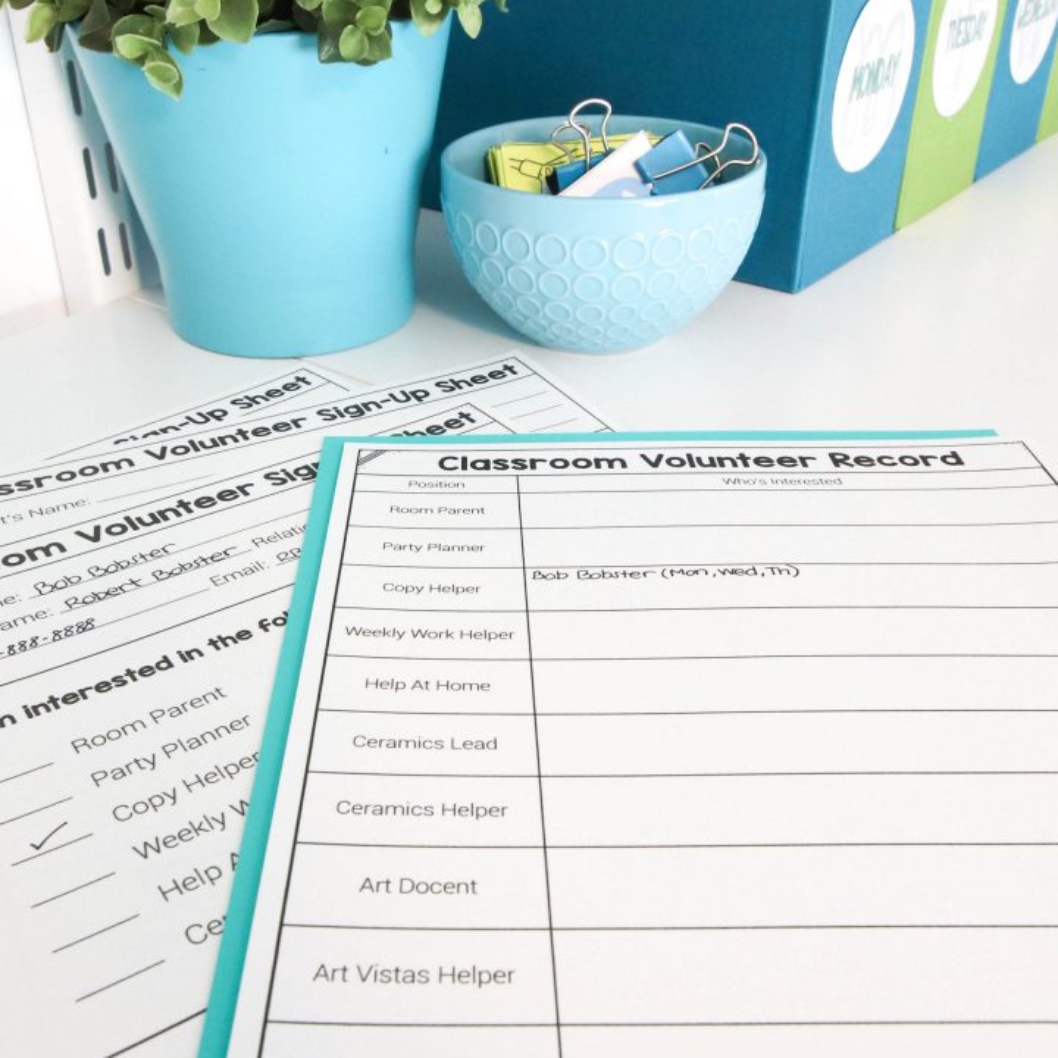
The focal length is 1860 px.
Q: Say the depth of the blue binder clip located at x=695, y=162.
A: about 687 mm
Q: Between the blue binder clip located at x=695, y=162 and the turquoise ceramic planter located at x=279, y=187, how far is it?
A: about 154 mm
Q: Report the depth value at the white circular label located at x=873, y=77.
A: about 736 mm
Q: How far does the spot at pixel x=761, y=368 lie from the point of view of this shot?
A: about 698 mm
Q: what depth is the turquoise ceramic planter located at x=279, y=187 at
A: about 665 mm
